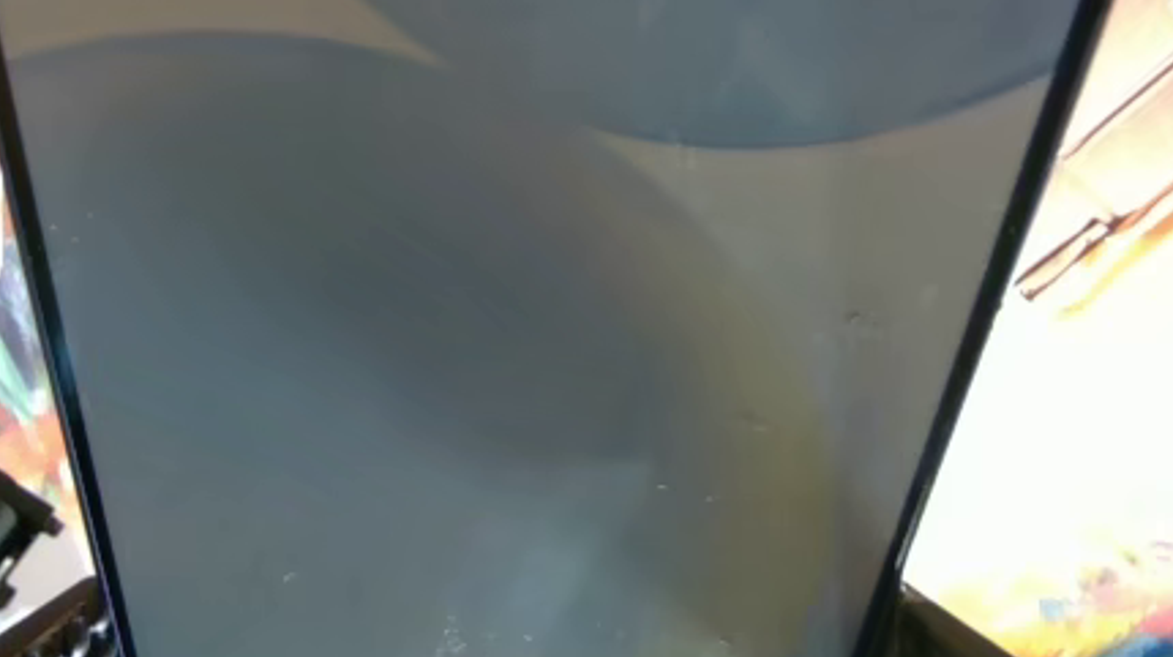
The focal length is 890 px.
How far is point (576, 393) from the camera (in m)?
0.07
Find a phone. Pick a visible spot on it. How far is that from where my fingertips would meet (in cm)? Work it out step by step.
Where the fingertips would meet: pixel (452, 625), depth ≈ 9.5 cm
Phone: pixel (527, 121), depth ≈ 6.4 cm
Forward = object depth − fingertip depth = 6.4 − 9.5 = -3.1 cm
Right of the fingertips ≈ 0.6 cm
Down from the fingertips ≈ -4.8 cm
Total distance = √(forward² + right² + down²) = √((-3.1)² + 0.6² + (-4.8)²) = 5.7 cm
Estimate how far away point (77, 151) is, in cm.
6.7
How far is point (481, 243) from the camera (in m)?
0.07
